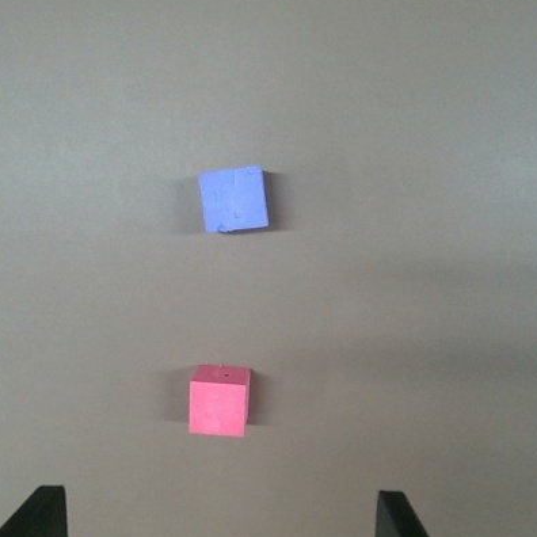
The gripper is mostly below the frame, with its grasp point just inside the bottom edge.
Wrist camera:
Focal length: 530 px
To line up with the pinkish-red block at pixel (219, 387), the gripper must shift left.
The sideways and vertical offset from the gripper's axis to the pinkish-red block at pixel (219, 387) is 2.8 centimetres left and 4.1 centimetres down.
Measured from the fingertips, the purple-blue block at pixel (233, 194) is 39.4 centimetres away.
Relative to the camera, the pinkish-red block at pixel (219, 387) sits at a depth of 55.4 centimetres.
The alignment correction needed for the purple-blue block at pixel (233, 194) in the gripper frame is 1.1 centimetres left and 15.5 centimetres up.
